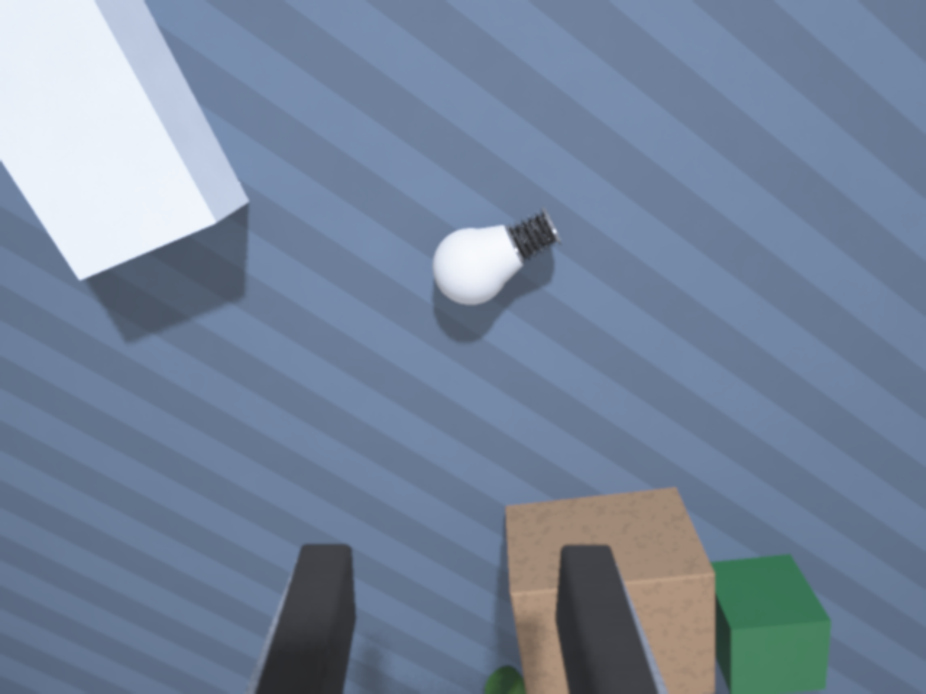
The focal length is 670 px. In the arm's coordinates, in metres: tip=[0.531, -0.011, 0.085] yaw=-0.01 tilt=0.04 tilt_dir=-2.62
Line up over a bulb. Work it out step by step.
Bulb: at (489, 256)
Going straight down, the gripper lands at: (466, 354)
Gap right in the image ≈ 0.007 m
Gap up in the image ≈ 0.042 m
Image right, in the arm's axes = (cos(yaw), sin(yaw)) = (cos(-0.01), sin(-0.01)) = (1.000, -0.010)
Image up, in the arm's axes = (-sin(yaw), cos(yaw)) = (0.010, 1.000)
Move = gap right · image right + gap up · image up = 0.007 · (1.000, -0.010) + 0.042 · (0.010, 1.000) = (0.007, 0.042) m
Goal = tip + move = (0.531, -0.011) + (0.007, 0.042) = (0.538, 0.031) m
Distance to move = √(0.007² + 0.042²) = 0.043 m
Already lined up (within 0.02 m)? 0.043 ≥ 0.02, so no
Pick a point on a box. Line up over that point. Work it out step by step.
Box: at (648, 571)
Going straight down, the gripper lands at: (466, 354)
Gap right in the image ≈ 0.063 m
Gap up in the image ≈ -0.057 m
Image right, in the arm's axes = (cos(yaw), sin(yaw)) = (cos(-0.01), sin(-0.01)) = (1.000, -0.010)
Image up, in the arm's axes = (-sin(yaw), cos(yaw)) = (0.010, 1.000)
Move = gap right · image right + gap up · image up = 0.063 · (1.000, -0.010) + (-0.057) · (0.010, 1.000) = (0.062, -0.058) m
Goal = tip + move = (0.531, -0.011) + (0.062, -0.058) = (0.593, -0.069) m
Distance to move = √(0.062² + (-0.058)²) = 0.085 m
Already lined up (within 0.02 m)? 0.085 ≥ 0.02, so no
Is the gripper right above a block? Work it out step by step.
Block: at (106, 130)
Going straight down, the gripper lands at: (466, 354)
Gap right in the image ≈ -0.100 m
Gap up in the image ≈ 0.078 m
Image right, in the arm's axes = (cos(yaw), sin(yaw)) = (cos(-0.01), sin(-0.01)) = (1.000, -0.010)
Image up, in the arm's axes = (-sin(yaw), cos(yaw)) = (0.010, 1.000)
Move = gap right · image right + gap up · image up = -0.100 · (1.000, -0.010) + 0.078 · (0.010, 1.000) = (-0.099, 0.079) m
Goal = tip + move = (0.531, -0.011) + (-0.099, 0.079) = (0.432, 0.068) m
Distance to move = √((-0.099)² + 0.079²) = 0.127 m
Lined up (within 0.02 m)? 0.127 ≥ 0.02, so no
